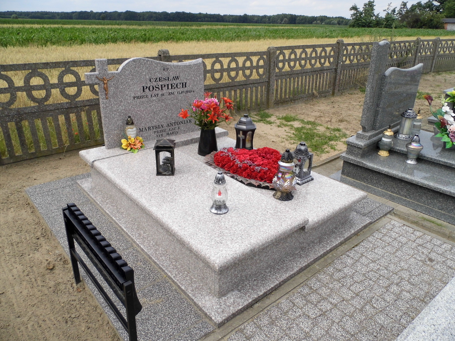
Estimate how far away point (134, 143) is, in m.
3.130
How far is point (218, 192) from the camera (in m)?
2.087
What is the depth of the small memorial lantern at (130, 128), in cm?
321.0
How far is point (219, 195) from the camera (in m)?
2.087
